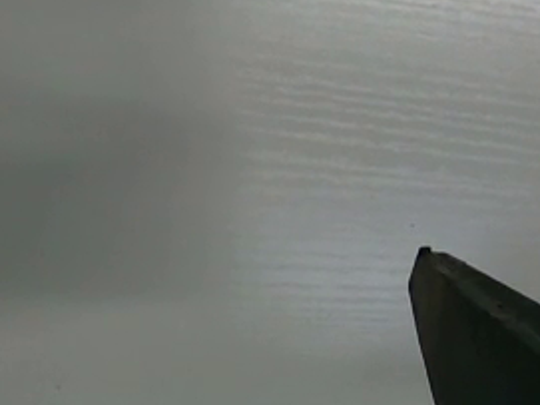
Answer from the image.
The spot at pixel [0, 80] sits 21 centimetres from the camera.
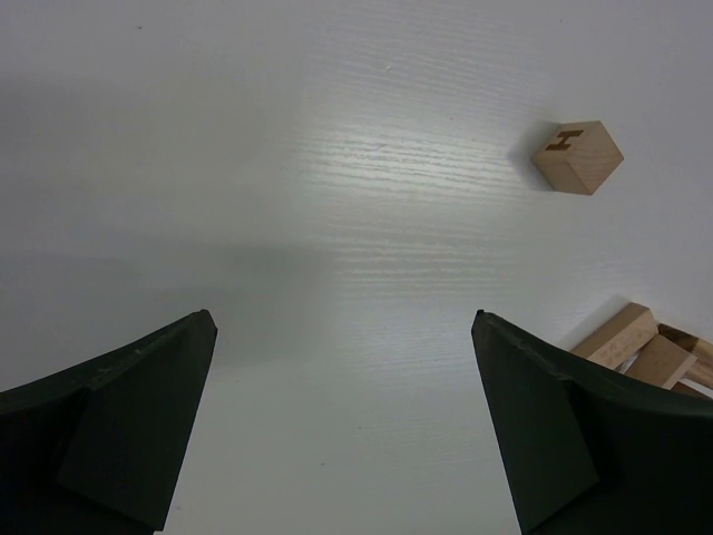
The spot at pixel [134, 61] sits 19 centimetres from the camera.
